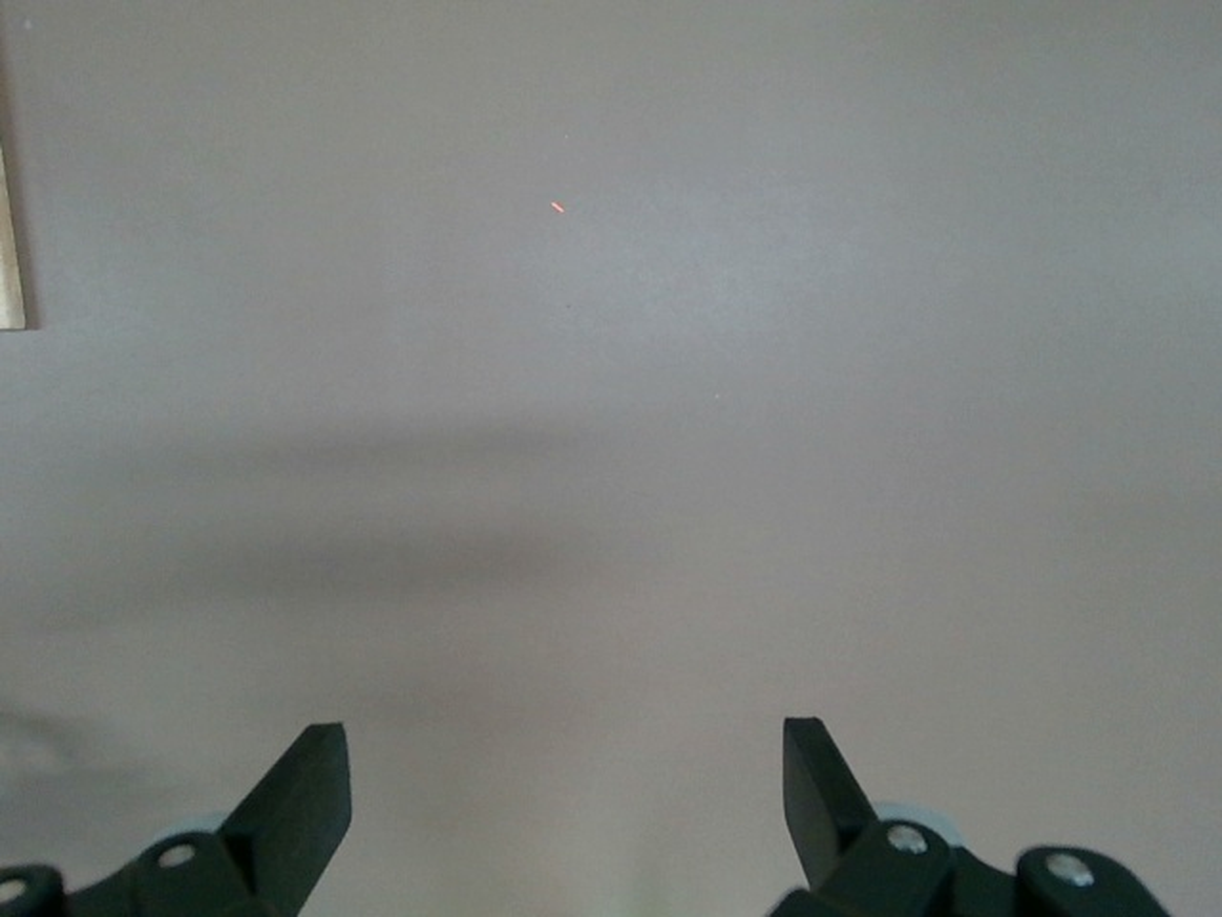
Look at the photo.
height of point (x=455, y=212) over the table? It's 0 mm up.
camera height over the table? The camera is at 598 mm.
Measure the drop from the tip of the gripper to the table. The drop is 445 mm.
